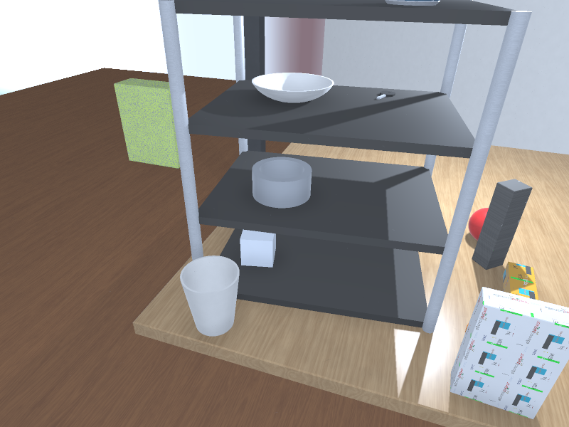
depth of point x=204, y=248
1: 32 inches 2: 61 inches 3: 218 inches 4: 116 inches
1
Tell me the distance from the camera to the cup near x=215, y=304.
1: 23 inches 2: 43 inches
1
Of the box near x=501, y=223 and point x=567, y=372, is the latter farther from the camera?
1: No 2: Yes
1
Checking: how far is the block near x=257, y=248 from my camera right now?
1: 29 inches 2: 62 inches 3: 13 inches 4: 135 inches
1
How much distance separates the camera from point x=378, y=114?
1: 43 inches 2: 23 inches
2
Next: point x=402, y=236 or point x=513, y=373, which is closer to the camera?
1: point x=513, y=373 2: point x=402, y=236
1
